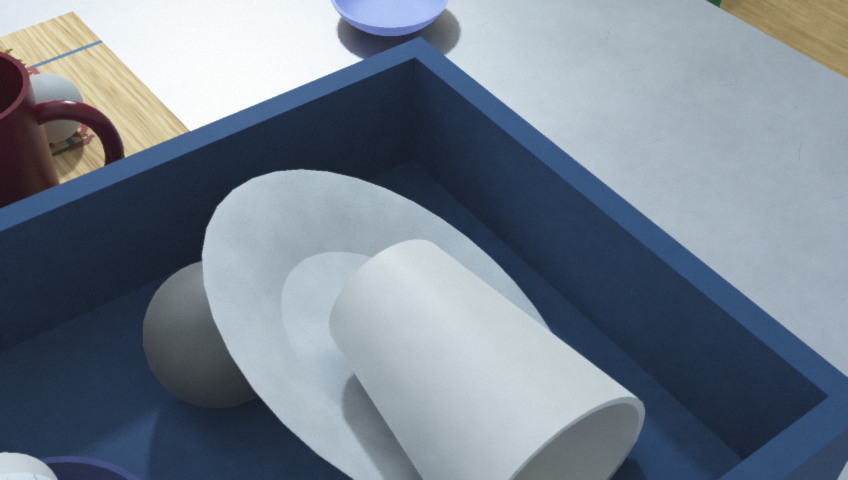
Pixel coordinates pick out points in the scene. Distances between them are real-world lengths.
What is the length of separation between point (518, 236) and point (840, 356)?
17.0 centimetres

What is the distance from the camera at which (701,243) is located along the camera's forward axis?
0.588 m

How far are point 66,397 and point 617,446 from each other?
0.255m

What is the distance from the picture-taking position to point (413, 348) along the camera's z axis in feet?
1.284

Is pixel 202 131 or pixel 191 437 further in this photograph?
pixel 202 131

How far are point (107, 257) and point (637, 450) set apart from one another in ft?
0.875

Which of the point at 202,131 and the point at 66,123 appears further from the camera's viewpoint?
the point at 66,123

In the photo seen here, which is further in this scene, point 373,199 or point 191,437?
point 373,199

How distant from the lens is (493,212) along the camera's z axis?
57.5 centimetres

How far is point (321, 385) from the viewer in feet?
1.421

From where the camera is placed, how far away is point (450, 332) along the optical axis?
389 mm

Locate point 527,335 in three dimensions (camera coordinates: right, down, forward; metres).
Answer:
(0.037, 0.034, 0.388)

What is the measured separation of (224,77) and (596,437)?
370 mm

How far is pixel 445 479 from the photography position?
374mm

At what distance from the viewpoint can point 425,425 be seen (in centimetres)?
38.1

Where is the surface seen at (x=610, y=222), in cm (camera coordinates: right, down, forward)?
(8.5, -0.8, 49.3)

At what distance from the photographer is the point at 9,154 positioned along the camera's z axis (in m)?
0.510

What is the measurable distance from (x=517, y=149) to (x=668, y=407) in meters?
0.143

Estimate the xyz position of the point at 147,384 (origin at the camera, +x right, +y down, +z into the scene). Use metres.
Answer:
(-0.130, 0.068, 0.507)

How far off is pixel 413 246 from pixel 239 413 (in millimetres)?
133

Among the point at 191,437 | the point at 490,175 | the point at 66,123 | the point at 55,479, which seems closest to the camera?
the point at 55,479

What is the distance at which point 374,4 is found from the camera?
73.4 centimetres

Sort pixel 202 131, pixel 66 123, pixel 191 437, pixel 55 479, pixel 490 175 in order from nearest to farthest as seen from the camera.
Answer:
1. pixel 55 479
2. pixel 191 437
3. pixel 202 131
4. pixel 490 175
5. pixel 66 123
